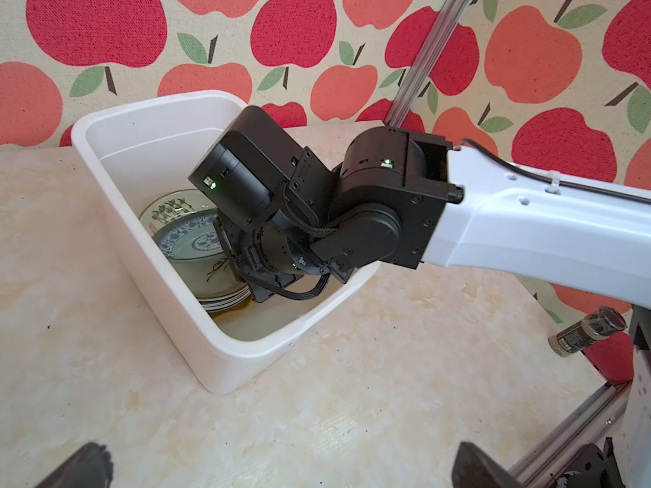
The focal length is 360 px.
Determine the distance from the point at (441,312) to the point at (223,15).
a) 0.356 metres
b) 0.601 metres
b) 0.601 metres
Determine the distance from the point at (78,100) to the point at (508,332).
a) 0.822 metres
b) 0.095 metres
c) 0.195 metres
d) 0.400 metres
a) 0.822 metres
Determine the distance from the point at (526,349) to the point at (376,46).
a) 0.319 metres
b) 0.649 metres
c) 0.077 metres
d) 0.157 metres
b) 0.649 metres
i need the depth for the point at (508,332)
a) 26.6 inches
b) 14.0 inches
a) 26.6 inches
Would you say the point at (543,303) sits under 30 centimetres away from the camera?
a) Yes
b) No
b) No
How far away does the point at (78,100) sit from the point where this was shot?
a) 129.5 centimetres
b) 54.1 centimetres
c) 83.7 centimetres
b) 54.1 centimetres
